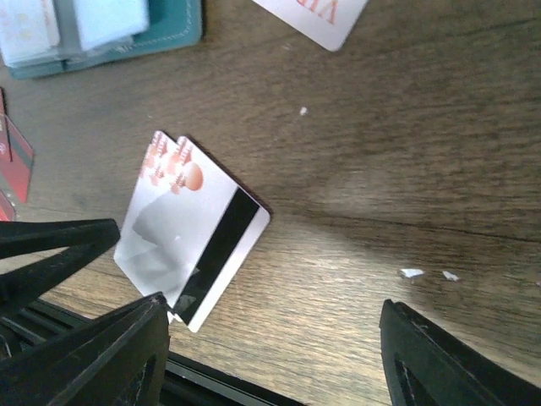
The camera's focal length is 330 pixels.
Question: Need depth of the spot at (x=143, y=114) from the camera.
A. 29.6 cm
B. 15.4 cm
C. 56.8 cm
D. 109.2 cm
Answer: B

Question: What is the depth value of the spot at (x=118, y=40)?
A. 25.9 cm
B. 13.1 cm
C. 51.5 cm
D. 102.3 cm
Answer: B

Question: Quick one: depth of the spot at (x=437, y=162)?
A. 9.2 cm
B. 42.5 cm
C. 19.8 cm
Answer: A

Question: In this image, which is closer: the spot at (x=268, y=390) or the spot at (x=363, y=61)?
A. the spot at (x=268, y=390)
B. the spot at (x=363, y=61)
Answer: B

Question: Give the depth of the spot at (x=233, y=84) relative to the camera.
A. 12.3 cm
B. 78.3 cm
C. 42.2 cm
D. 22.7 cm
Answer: A

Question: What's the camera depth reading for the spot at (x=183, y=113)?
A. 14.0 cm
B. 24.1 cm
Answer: A

